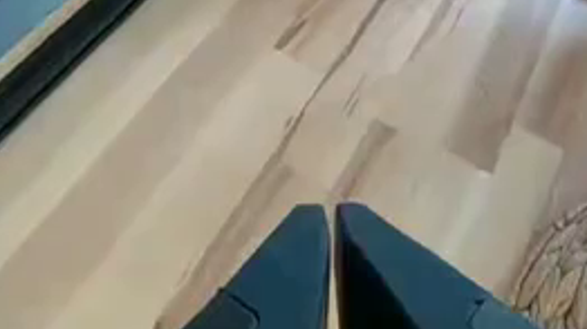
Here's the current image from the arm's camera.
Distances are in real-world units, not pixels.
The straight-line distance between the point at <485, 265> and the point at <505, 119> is 13 centimetres.
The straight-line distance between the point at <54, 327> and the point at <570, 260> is 30 centimetres.
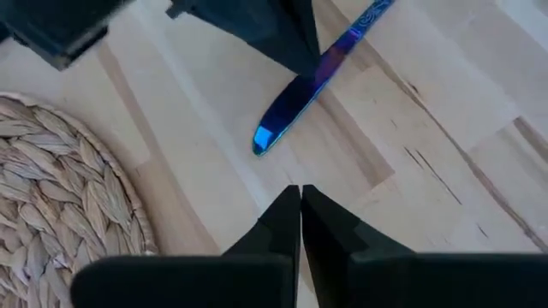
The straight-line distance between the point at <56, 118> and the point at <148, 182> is 9 centimetres.
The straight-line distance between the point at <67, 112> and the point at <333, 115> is 20 centimetres.
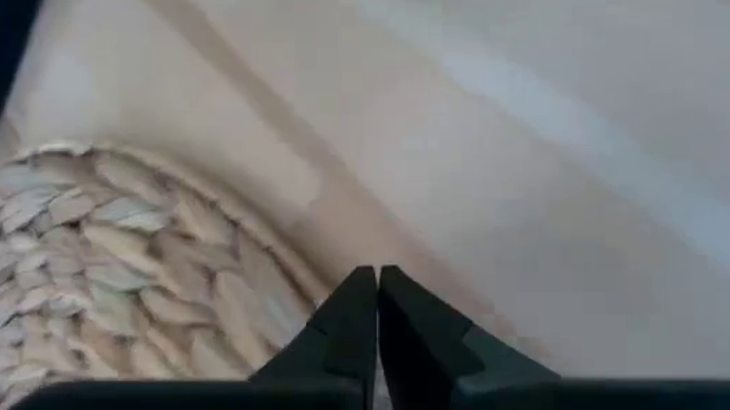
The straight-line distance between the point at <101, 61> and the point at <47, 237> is 7 centimetres.
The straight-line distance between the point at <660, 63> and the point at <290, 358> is 9 centimetres.
